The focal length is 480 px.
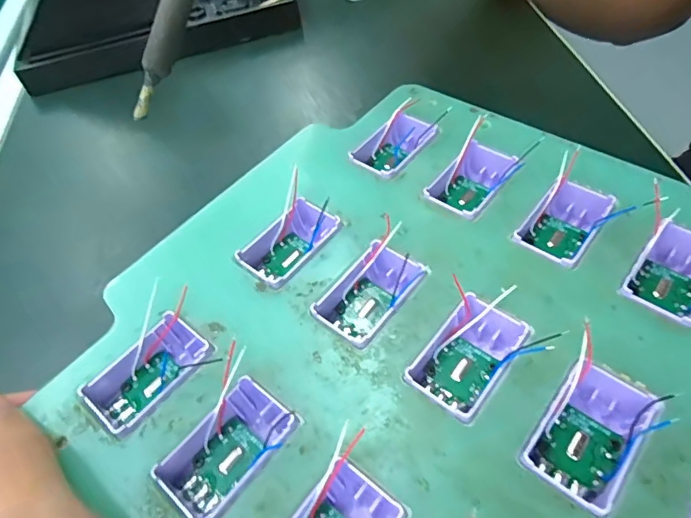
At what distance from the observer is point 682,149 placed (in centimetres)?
150.0

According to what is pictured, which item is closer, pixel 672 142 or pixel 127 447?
pixel 127 447

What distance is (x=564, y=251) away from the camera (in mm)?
149

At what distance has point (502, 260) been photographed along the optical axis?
5.59 inches

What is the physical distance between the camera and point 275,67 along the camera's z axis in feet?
0.963

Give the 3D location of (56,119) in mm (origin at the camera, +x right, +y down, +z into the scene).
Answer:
(-161, -78, 271)

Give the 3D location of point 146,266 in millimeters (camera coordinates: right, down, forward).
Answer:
(-62, 2, 151)

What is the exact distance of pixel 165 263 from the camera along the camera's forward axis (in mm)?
152

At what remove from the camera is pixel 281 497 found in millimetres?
108

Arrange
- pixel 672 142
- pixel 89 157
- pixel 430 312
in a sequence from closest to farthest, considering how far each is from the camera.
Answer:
pixel 430 312
pixel 89 157
pixel 672 142

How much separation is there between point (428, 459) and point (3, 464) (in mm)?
91

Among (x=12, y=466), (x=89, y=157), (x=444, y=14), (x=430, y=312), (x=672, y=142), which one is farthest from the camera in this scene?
(x=672, y=142)

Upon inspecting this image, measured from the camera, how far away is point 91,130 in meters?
0.277

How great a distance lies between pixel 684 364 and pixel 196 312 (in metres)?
0.128

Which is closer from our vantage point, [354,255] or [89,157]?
[354,255]

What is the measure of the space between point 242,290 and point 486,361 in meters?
0.072

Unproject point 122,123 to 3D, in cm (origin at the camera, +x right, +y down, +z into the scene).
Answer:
(-13.0, -7.9, 28.4)

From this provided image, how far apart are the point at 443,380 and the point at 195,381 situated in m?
0.065

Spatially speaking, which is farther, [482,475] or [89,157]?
[89,157]

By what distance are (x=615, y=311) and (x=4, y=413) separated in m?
0.156

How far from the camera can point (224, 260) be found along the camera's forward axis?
0.150 m

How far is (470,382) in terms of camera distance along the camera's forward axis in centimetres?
12.7

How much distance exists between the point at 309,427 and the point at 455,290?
54 mm
